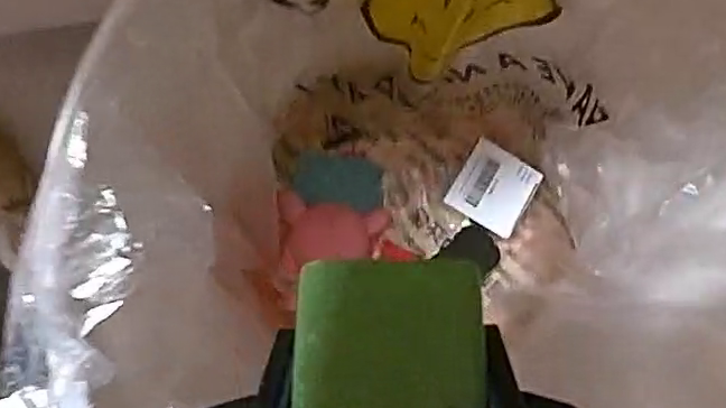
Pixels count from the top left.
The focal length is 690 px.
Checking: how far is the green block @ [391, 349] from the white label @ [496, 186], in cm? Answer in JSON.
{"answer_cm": 29.3}
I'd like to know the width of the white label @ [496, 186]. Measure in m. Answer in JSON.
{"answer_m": 0.041}
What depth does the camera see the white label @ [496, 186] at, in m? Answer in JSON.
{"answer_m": 0.382}
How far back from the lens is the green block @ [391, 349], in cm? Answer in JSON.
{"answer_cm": 9.6}
